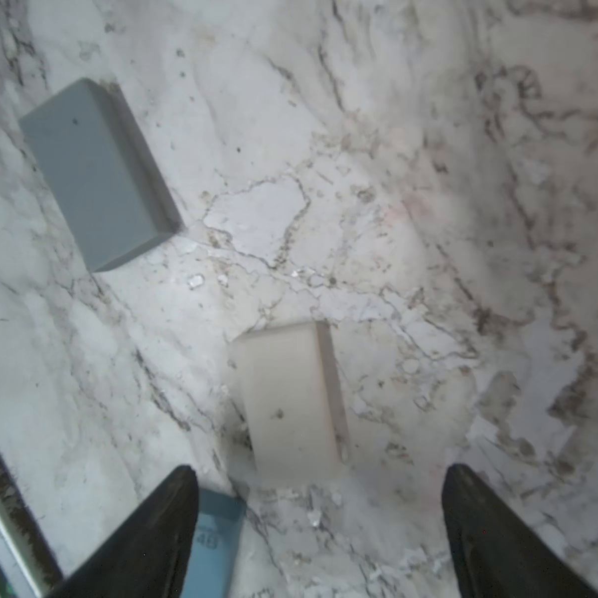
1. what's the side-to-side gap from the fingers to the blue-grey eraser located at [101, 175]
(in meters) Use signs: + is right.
-0.06
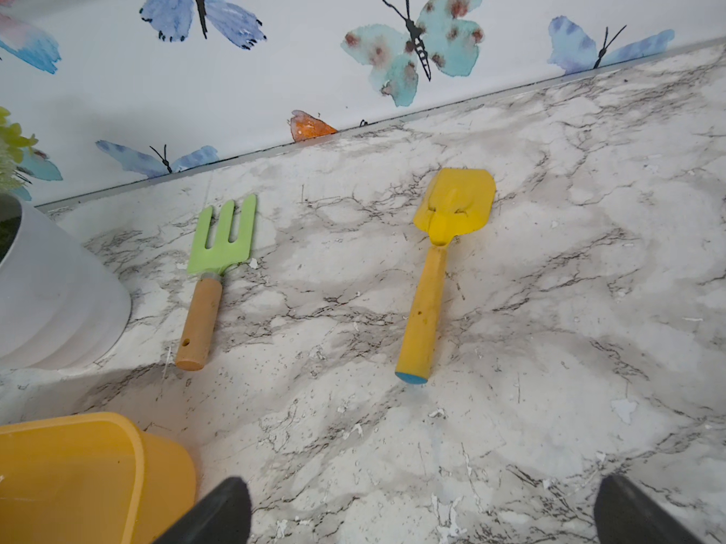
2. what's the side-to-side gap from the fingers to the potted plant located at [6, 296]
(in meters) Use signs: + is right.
-0.30
